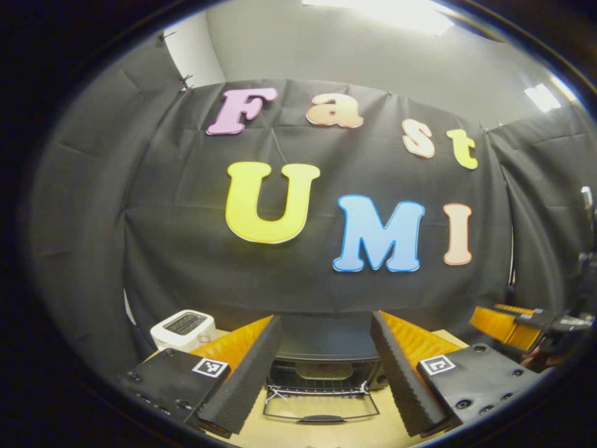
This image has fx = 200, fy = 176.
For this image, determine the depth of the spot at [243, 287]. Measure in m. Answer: 0.694 m.
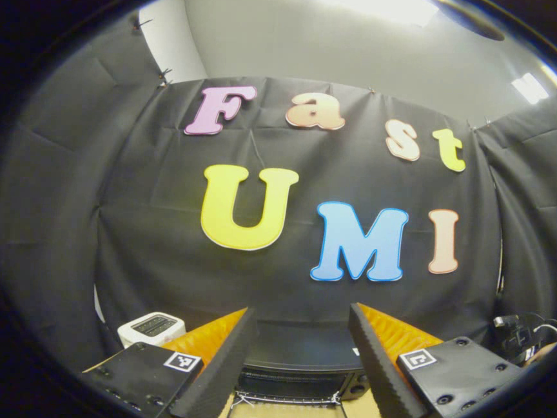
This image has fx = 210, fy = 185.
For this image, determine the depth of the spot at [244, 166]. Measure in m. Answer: 0.788 m.
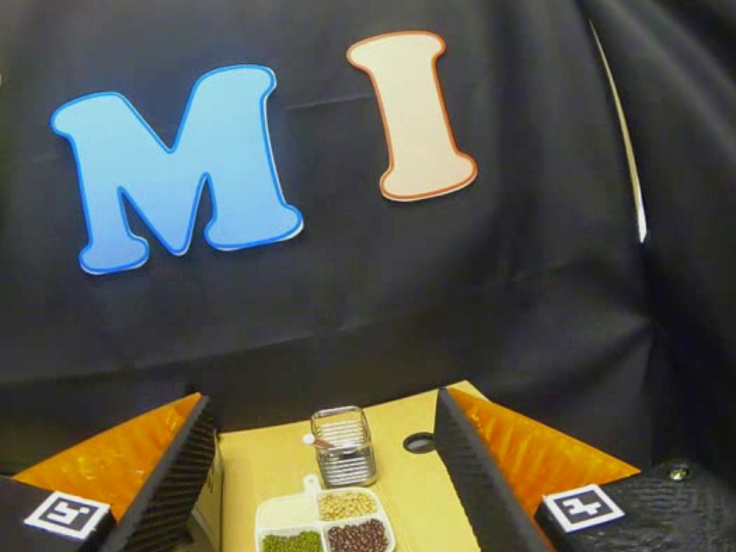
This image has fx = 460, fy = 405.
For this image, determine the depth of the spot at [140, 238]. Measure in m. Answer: 0.598 m.
